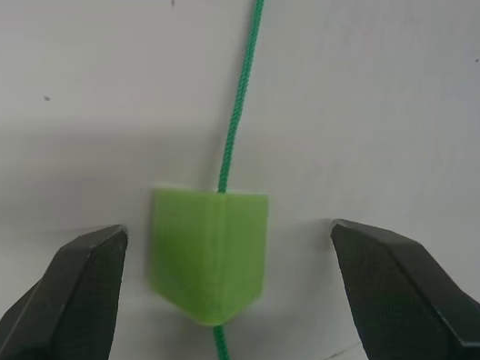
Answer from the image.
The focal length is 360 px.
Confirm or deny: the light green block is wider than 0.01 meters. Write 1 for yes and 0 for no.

1

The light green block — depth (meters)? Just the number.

0.085

